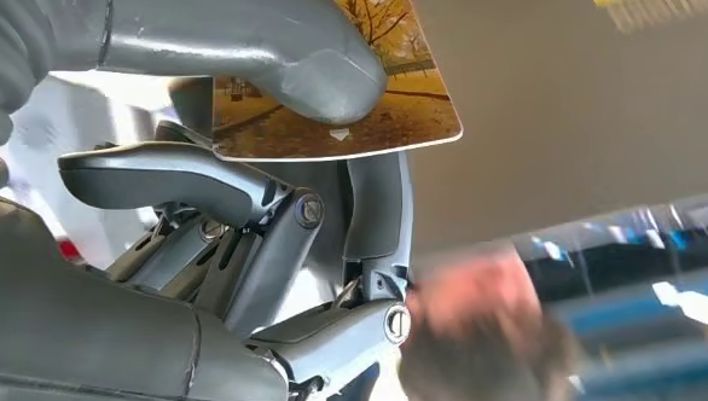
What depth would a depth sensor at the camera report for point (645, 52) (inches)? 11.4in
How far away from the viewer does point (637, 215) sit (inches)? 10.2in
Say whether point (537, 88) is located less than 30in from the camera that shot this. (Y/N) Y
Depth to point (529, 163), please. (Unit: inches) 11.1in
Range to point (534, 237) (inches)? 10.5in
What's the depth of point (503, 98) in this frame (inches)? 11.8in
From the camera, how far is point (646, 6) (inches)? 11.8in
